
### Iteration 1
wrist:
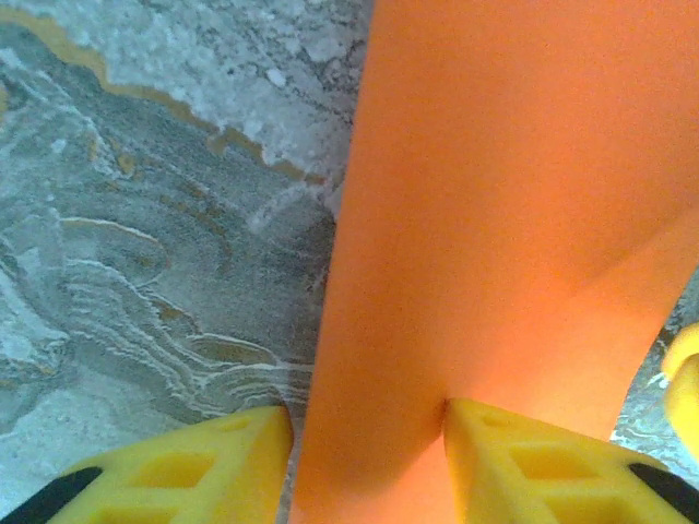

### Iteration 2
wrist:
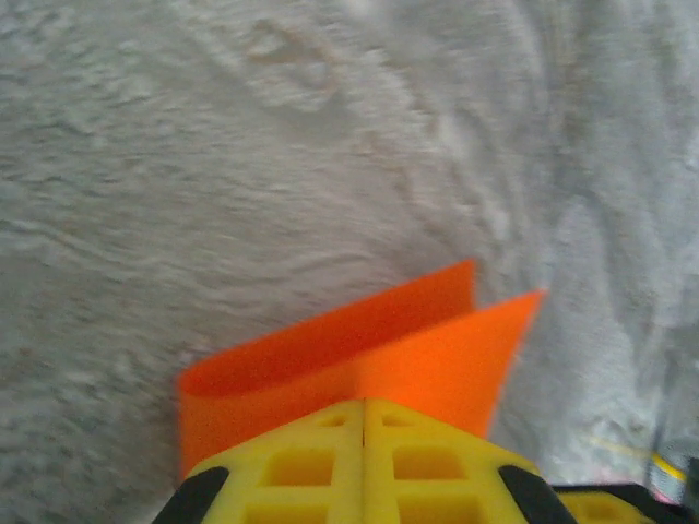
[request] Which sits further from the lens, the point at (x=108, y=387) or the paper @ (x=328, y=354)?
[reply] paper @ (x=328, y=354)
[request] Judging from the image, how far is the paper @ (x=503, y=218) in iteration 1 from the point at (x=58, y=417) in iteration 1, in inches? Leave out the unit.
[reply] 3.5
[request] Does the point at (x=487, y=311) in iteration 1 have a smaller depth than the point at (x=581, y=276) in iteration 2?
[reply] yes
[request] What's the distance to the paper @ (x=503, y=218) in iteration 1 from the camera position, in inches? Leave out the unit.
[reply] 3.0
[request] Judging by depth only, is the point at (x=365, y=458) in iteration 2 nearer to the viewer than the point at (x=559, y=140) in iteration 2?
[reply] yes
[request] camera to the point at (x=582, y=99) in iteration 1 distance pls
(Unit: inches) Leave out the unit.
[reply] 2.9
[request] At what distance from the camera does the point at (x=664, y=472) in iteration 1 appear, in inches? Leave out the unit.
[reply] 2.4
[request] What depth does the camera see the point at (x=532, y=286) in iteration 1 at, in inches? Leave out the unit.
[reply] 3.4
